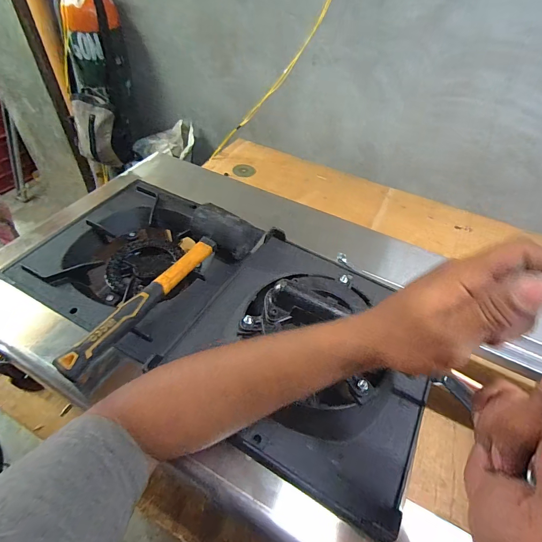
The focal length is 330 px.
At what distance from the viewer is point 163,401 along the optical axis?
28.0cm

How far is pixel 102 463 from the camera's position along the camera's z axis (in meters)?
0.25

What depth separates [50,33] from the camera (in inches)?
53.31

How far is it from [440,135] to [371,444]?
1.03 m

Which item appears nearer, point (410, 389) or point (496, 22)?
point (410, 389)

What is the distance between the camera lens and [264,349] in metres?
0.27

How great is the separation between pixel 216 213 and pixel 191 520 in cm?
51.0

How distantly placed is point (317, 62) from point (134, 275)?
0.93 meters

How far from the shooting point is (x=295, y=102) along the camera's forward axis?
116.9 centimetres

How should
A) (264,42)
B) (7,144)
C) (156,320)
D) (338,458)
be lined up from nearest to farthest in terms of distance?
(338,458)
(156,320)
(264,42)
(7,144)

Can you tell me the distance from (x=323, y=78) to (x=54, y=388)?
45.08 inches

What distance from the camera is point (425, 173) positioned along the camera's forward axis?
115.3 centimetres

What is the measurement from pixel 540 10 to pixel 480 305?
1.01 meters

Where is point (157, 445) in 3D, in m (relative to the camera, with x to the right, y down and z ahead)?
(-0.099, 0.153, 0.286)

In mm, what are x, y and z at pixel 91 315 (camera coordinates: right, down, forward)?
(-261, 65, 476)

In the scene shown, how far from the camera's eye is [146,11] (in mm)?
1196

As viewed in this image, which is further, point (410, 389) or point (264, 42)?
point (264, 42)

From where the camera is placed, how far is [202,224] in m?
0.50

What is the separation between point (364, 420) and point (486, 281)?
23.7 centimetres

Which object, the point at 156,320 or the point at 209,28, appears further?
the point at 209,28

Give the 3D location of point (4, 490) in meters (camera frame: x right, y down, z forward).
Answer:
(-0.175, 0.144, 0.214)

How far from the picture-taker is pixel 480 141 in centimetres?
101.4

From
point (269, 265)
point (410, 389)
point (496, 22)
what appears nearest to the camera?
point (410, 389)
